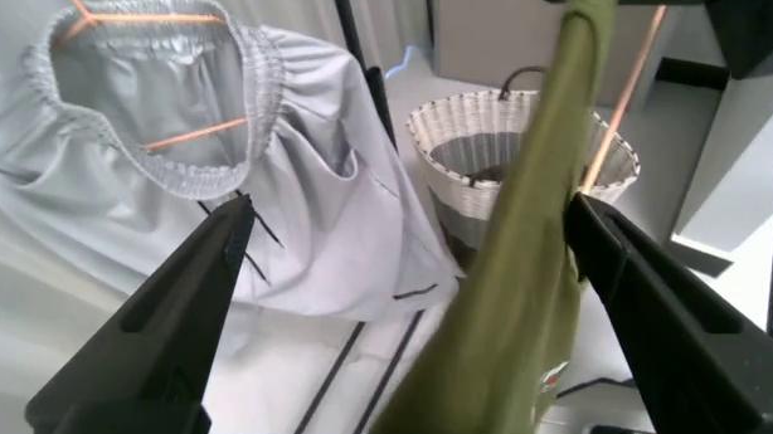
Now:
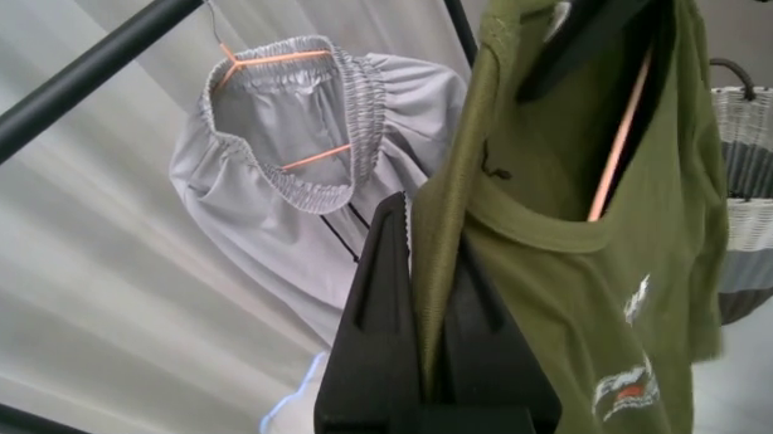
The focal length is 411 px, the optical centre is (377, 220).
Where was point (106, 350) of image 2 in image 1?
out of view
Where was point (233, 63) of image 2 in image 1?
[84, 16]
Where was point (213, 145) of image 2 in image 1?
[47, 118]
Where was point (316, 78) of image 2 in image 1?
[198, 47]
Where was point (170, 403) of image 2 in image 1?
out of view
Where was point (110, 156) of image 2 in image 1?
out of view
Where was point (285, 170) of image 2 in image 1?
[149, 150]
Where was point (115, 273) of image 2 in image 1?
out of view
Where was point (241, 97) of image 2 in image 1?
[86, 58]
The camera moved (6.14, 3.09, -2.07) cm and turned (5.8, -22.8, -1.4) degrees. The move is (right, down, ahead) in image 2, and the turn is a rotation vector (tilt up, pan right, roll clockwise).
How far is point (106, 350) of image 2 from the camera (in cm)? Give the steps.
Match in image 1: out of view, so can't triangulate
Estimated depth ≈ 99.0 cm
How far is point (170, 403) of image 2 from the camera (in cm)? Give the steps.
Match in image 1: out of view, so can't triangulate
Estimated depth ≈ 112.3 cm
